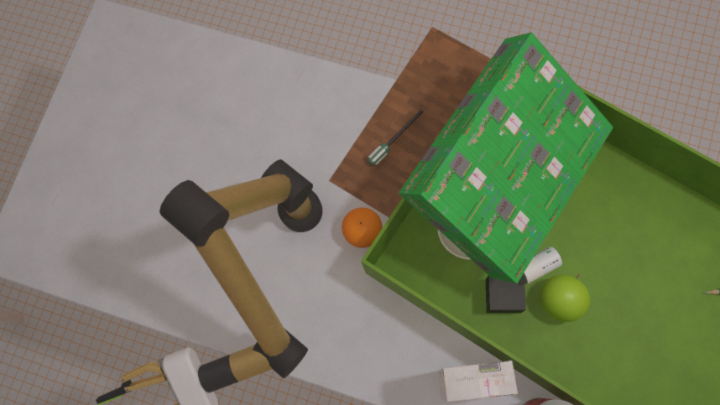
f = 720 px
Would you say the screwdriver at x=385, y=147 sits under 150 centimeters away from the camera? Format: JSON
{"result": true}
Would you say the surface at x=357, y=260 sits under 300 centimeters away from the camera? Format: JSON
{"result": true}
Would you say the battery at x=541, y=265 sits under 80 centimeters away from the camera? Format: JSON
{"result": false}
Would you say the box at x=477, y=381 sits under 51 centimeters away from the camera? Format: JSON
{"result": false}
